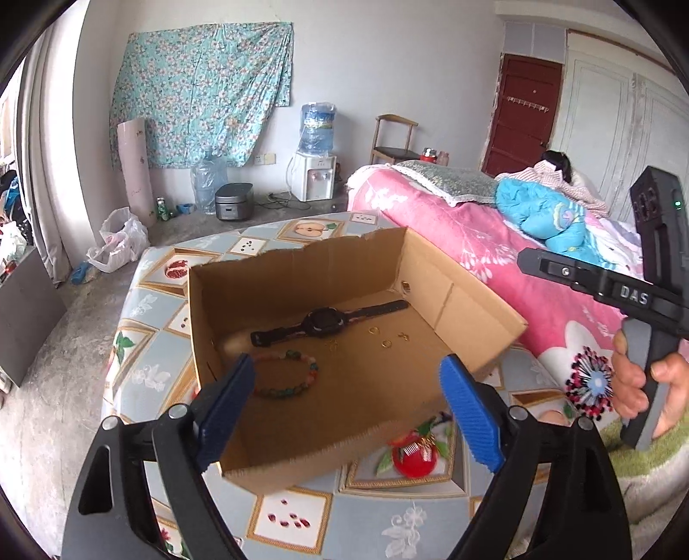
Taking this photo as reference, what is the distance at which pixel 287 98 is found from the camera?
1.53 meters

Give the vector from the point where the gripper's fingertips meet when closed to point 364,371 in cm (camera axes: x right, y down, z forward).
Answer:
(2.3, 6.1, 17.7)

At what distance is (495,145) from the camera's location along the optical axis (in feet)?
7.61

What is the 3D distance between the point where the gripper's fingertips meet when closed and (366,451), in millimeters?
134

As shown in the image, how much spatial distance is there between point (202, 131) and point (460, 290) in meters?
1.93

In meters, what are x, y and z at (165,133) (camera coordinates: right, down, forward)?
(-1.239, -1.087, 1.277)

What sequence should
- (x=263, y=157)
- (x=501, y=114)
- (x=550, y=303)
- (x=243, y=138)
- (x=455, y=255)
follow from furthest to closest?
(x=501, y=114) → (x=263, y=157) → (x=243, y=138) → (x=455, y=255) → (x=550, y=303)

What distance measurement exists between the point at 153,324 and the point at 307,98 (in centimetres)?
194.6

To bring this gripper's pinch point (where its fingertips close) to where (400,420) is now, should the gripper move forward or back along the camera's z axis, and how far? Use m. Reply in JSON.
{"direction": "forward", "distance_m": 0.031}

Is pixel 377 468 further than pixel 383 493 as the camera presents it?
Yes

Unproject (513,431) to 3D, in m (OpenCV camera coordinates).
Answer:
(0.054, 0.045, 0.064)

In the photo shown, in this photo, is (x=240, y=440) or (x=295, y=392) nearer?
(x=240, y=440)

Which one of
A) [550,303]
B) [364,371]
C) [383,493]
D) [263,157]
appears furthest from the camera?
[263,157]

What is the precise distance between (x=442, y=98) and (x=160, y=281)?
2.69 metres

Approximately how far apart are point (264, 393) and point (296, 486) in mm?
107

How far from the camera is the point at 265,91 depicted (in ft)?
4.66

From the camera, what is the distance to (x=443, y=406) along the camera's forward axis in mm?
249

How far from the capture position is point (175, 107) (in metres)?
1.20

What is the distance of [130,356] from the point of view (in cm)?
26.7

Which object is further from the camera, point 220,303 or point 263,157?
point 263,157

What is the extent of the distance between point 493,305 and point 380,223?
0.42 m

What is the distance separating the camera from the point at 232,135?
1.54 meters

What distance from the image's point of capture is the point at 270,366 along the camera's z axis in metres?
0.30

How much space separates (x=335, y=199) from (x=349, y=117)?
70.5 cm

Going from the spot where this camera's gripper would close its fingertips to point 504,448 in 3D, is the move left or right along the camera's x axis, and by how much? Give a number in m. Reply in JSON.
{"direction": "right", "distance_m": 0.050}

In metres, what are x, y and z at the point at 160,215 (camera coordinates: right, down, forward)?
(-1.307, -0.534, 1.500)

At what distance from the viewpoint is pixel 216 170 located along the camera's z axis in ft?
4.96
